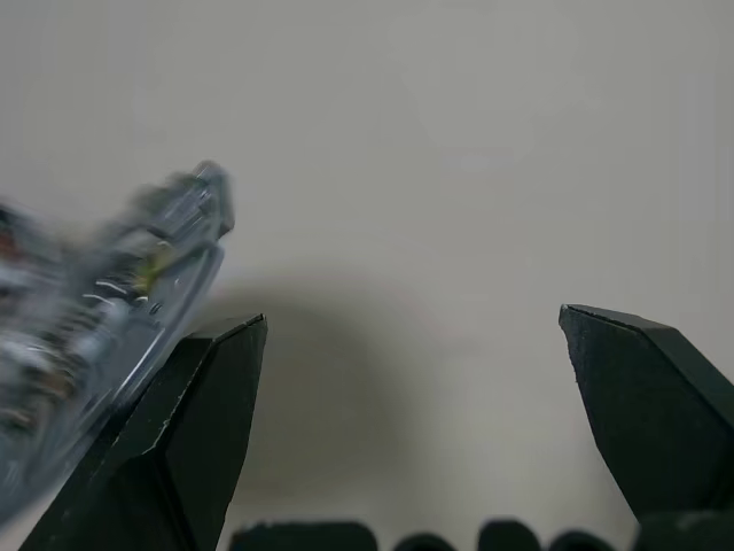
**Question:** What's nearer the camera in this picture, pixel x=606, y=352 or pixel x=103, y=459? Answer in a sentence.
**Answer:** Of pixel x=103, y=459 and pixel x=606, y=352, the one nearer the lens is pixel x=103, y=459.

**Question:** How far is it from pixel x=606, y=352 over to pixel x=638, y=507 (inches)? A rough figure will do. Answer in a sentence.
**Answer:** From pixel x=606, y=352 to pixel x=638, y=507 it is 1 in.

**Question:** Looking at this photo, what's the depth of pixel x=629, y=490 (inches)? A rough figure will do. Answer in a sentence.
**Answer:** Looking through the camera, pixel x=629, y=490 is about 3 in away.

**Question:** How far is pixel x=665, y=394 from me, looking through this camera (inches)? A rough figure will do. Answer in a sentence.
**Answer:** In camera coordinates, pixel x=665, y=394 has a depth of 3 in.

